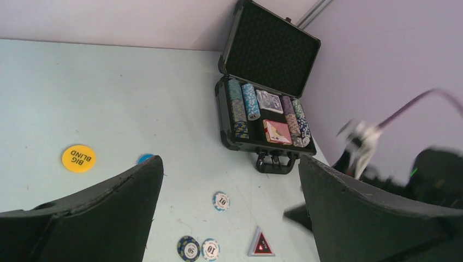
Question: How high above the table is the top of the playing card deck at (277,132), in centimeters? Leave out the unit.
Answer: 6.1

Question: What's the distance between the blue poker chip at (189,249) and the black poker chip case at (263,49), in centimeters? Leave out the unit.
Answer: 56.1

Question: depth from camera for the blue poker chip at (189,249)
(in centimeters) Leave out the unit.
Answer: 43.8

